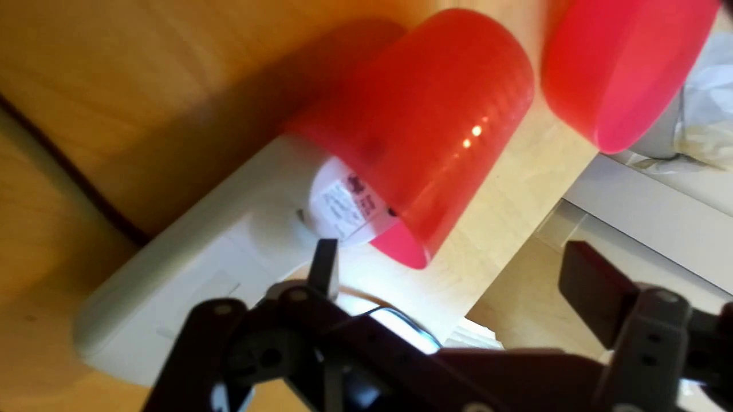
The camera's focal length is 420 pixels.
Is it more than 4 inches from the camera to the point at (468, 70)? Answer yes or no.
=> Yes.
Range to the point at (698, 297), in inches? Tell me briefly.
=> It's about 76.6 inches away.
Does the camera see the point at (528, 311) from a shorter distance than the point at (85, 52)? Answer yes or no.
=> No.
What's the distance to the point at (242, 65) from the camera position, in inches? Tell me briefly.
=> Depth: 5.9 inches.
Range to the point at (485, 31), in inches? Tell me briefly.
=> 6.1 inches from the camera.
